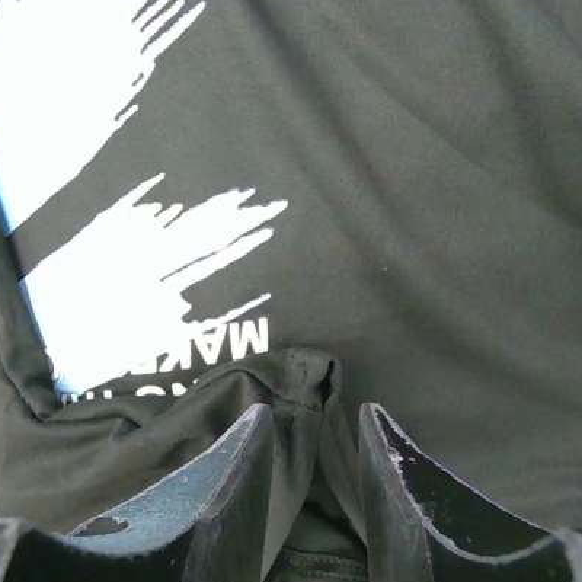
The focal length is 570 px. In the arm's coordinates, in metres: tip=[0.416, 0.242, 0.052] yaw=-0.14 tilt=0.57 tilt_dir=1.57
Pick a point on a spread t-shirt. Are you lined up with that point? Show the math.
Spread t-shirt: at (489, 205)
Spot straight below the gripper: (320, 390)
Gap right in the image ~ 0.045 m
Gap up in the image ~ 0.054 m
Image right, in the arm's axes = (cos(yaw), sin(yaw)) = (cos(-0.14), sin(-0.14)) = (0.990, -0.140)
Image up, in the arm's axes = (-sin(yaw), cos(yaw)) = (0.140, 0.990)
Move = gap right * image right + gap up * image up = 0.045 * (0.990, -0.140) + 0.054 * (0.140, 0.990) = (0.052, 0.047) m
Goal = tip + move = (0.416, 0.242) + (0.052, 0.047) = (0.468, 0.289) m
Length of the move = sqrt(0.052**2 + 0.047**2) = 0.070 m
Lined up (within 0.02 m)? 0.070 >= 0.02, so no
